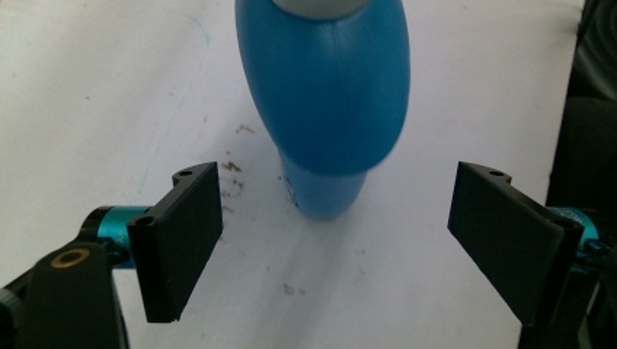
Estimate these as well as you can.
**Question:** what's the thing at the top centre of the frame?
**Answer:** It's a rounded blue object with a grey top, possibly a bottle.

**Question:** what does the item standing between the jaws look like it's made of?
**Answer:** It looks like smooth plastic.

**Question:** I want to know how far the upright blue bottle at (320, 102) is from the camera. [cm] Number only.
**Answer:** 8.7

**Question:** how far is pixel (79, 89) from the upright blue bottle at (320, 102) in real life
[cm] Number only.
**Answer:** 27.6

**Question:** What depth would a depth sensor at the camera report for pixel (150, 16), in cm? Number only.
**Answer:** 28.5

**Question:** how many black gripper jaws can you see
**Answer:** Two

**Question:** Judging from the image, how far is pixel (332, 287) from pixel (552, 31), in cm? Number only.
**Answer:** 29.4

